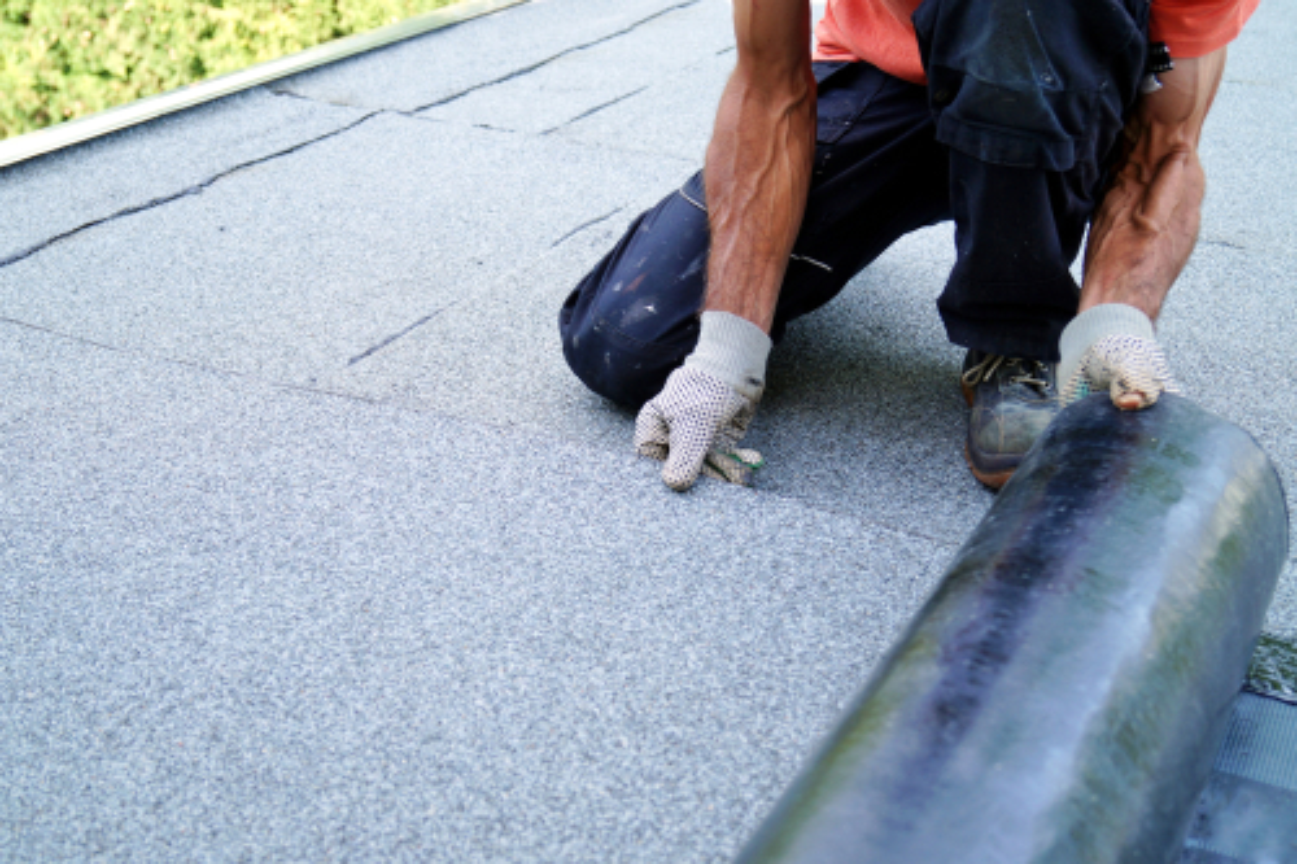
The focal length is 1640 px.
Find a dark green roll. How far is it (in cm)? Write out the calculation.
Pixel: (1062, 657)
Edge pixels: (875, 860), (1254, 444)
Size in the image = √((1254 - 875)² + (860 - 444)²) = 563 px
Actual size ≈ 43.6 cm
Depth = focal length · actual size / size in the image = 1640 · 43.6 / 563 = 127.0 cm
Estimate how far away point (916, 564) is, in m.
1.75
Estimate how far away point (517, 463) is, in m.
1.89
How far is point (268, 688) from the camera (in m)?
1.57
